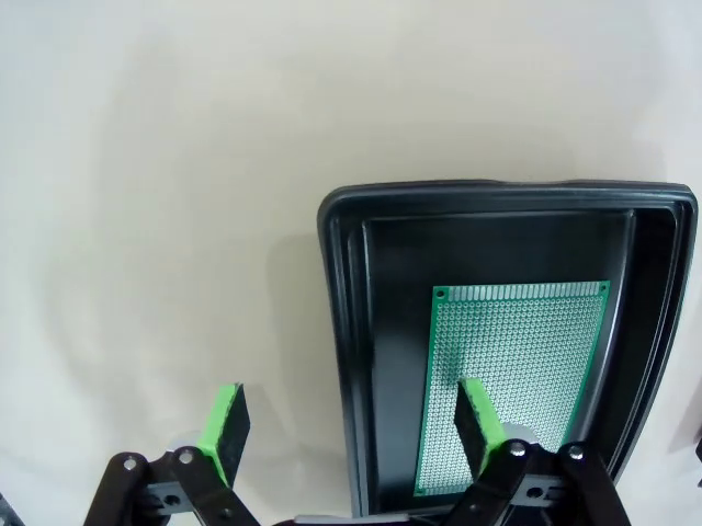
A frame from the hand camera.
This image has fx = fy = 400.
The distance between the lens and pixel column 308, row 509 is 19.1 centimeters.
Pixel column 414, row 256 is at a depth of 14.1 centimeters.
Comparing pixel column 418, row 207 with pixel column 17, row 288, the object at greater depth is pixel column 17, row 288.
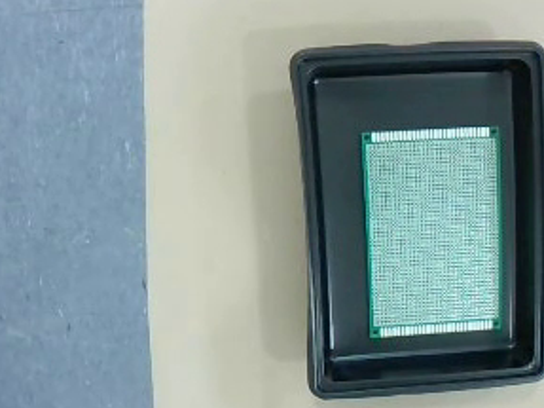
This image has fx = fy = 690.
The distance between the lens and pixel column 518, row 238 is 37.5 centimeters.
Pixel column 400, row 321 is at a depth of 39.2 centimeters.
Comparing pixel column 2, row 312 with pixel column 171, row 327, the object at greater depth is pixel column 2, row 312.
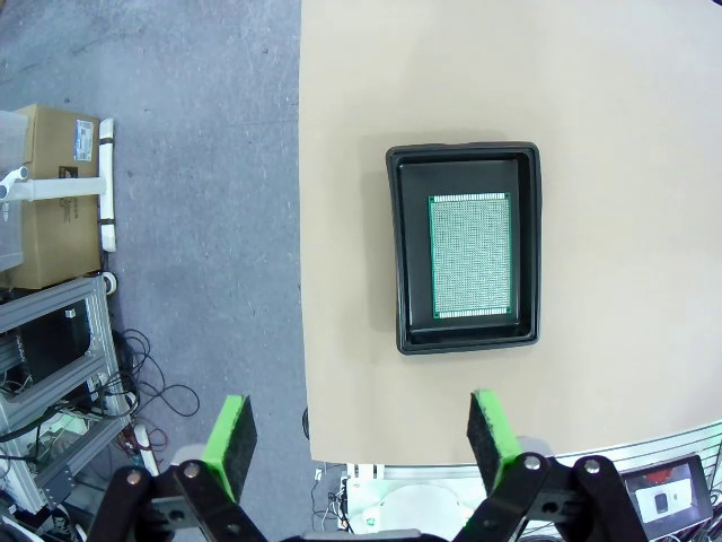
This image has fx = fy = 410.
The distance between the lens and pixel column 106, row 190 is 126.2 centimeters.
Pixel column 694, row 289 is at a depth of 37.3 centimeters.
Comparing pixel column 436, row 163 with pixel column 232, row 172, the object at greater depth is pixel column 232, row 172.
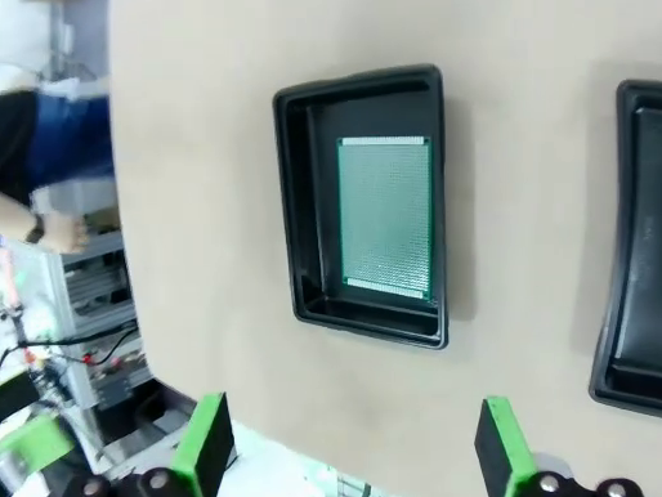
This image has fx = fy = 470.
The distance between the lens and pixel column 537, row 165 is 27.0 centimeters.
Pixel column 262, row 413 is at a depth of 50.6 centimeters.
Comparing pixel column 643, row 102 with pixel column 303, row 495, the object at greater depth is pixel column 303, row 495.
